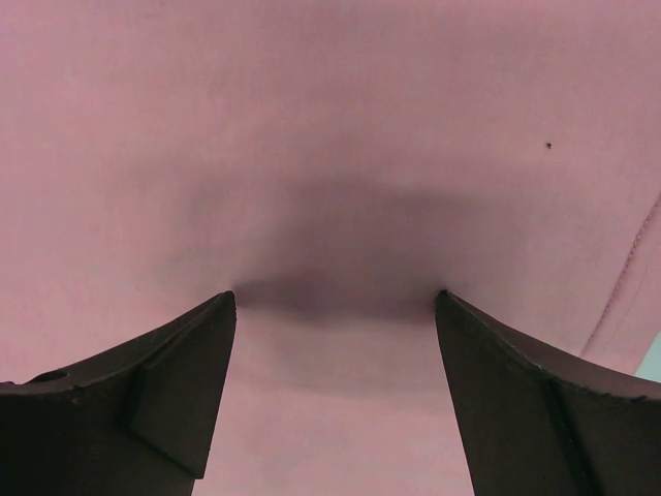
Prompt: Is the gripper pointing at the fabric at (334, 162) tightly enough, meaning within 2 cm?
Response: no

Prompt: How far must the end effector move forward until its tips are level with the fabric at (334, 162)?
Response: 2.4 cm

